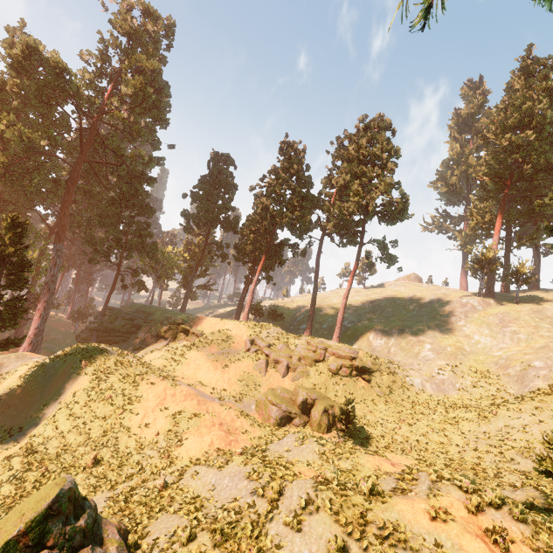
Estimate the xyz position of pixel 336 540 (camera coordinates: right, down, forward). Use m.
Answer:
(1.72, 7.55, 8.02)

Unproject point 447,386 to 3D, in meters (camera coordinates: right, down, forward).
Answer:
(18.13, 11.67, 29.71)

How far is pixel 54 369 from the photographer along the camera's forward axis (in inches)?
994

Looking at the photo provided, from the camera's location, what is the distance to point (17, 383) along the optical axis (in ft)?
83.0

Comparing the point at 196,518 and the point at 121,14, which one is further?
the point at 121,14

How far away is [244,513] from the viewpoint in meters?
9.75

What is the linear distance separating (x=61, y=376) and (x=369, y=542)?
27.1 m

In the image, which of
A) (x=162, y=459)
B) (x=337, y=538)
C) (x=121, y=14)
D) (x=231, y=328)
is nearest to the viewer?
(x=337, y=538)

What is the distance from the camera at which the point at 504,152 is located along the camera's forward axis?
55.3 m

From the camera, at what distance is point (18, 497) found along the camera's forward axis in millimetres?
13989

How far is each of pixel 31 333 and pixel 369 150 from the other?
49.3m

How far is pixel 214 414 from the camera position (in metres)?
22.3

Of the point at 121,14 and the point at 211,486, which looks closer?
the point at 211,486

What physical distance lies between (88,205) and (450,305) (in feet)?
212

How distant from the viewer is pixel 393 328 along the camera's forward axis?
4294cm

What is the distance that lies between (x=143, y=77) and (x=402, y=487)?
182 feet

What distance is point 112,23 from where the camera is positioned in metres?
42.3

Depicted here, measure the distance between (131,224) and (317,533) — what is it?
149 feet

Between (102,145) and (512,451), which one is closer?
(512,451)

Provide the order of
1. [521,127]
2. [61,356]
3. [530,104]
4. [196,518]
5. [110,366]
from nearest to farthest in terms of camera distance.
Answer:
[196,518], [110,366], [61,356], [530,104], [521,127]

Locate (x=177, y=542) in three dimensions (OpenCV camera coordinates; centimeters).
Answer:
(-317, 857, 898)

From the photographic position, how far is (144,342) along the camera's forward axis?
1512 inches

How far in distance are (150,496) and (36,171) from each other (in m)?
40.7
